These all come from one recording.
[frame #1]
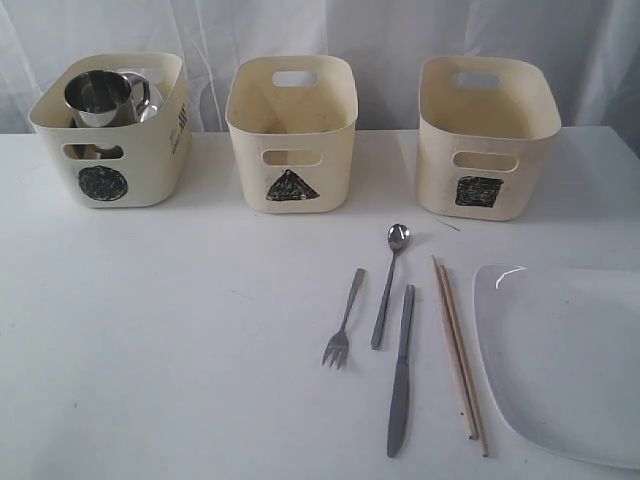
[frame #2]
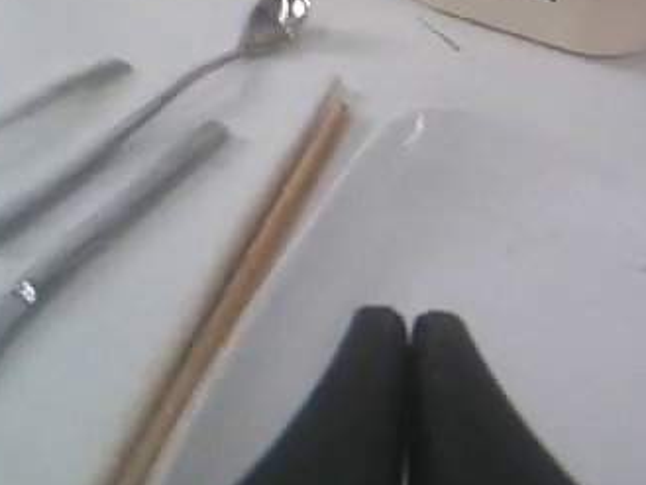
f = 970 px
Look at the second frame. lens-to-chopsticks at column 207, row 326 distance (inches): 13.4
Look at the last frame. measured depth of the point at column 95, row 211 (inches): 15.0
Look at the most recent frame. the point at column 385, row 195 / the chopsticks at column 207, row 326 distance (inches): 3.6
